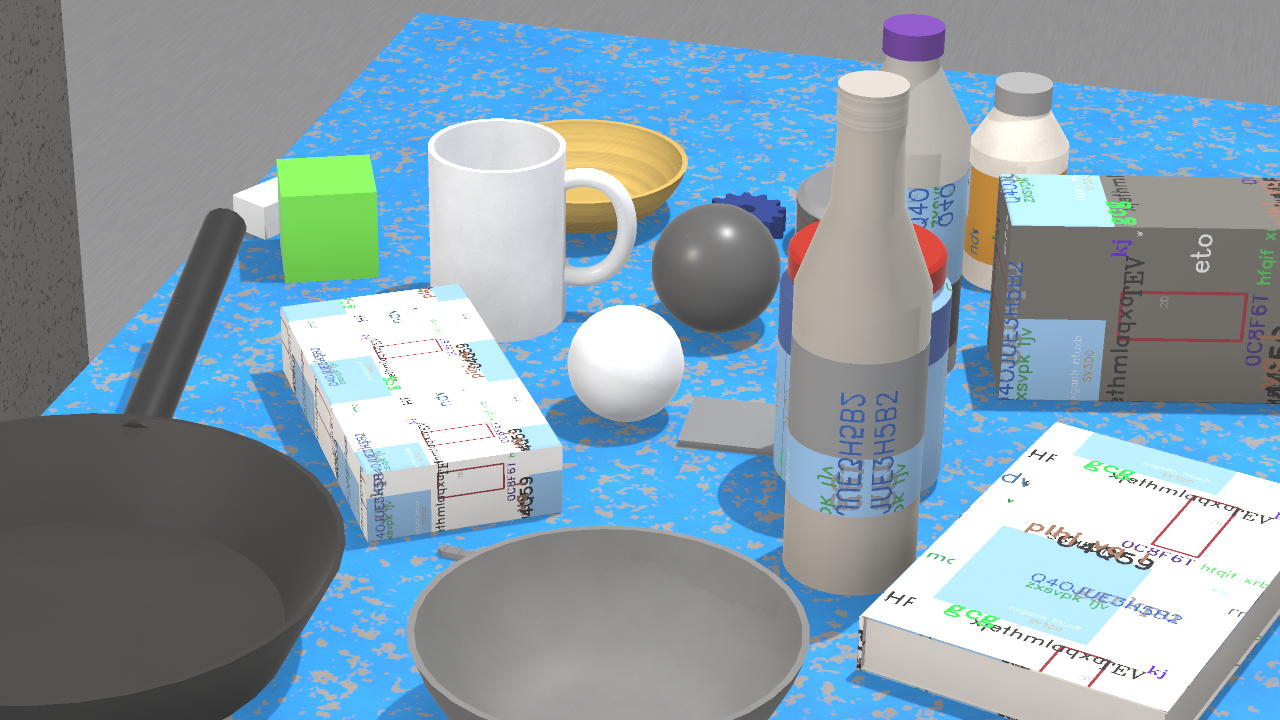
From where the camera is, is the point at x=568, y=77 the more distant one compared to the box at x=420, y=412? (Y/N) -> Y
How far away from the viewer does the ball at x=625, y=363 sit, in cm? Digits only. -> 144
how far the ball at x=625, y=363 from the mug at x=513, y=223
In cm, please. Digits only. -> 12
I need to know which of the point at x=997, y=478 and the point at x=1105, y=168 is farther from the camera. -> point at x=1105, y=168
Give the depth of the mug at x=513, y=223 relative to the camera. In cm, please. Digits only. -> 152
What's the camera depth reading for the point at x=572, y=201, in cm? Digits only. -> 163
